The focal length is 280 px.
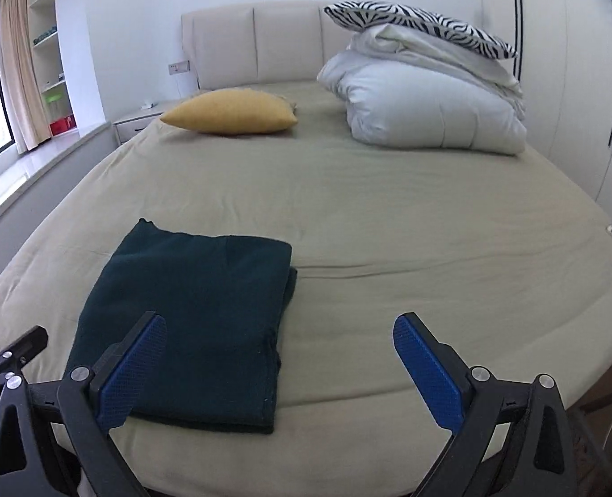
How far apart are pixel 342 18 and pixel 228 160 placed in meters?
0.512

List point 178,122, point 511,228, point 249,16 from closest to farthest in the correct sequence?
point 511,228 < point 178,122 < point 249,16

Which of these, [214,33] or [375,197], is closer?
[375,197]

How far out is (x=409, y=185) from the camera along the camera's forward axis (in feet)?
1.774

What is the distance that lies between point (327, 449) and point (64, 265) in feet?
1.629

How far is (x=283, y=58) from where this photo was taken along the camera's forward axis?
1.440 meters

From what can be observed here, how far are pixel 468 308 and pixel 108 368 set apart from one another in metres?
0.374

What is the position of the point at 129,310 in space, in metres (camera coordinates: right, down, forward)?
(-0.194, 0.071, 0.256)

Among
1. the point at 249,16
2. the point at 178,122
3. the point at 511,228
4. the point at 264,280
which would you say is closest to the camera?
the point at 264,280

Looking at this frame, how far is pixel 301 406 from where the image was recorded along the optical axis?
0.225 m

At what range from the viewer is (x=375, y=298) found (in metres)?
0.326

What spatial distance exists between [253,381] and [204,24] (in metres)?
1.978

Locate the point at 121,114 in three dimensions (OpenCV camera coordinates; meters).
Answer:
(-1.565, -1.157, 1.775)

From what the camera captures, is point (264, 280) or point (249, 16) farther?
point (249, 16)

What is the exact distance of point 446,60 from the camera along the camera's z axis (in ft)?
1.686

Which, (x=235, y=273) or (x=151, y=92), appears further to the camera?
(x=151, y=92)

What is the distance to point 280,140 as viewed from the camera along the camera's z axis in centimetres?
73.4

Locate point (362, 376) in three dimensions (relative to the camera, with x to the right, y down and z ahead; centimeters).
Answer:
(5.9, 12.6, 25.0)

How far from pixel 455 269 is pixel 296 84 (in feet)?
5.265

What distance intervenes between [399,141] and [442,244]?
31.8cm

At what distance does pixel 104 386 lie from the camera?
0.061m

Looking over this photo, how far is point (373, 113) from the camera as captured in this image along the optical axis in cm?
58.4

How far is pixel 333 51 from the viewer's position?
1406 millimetres
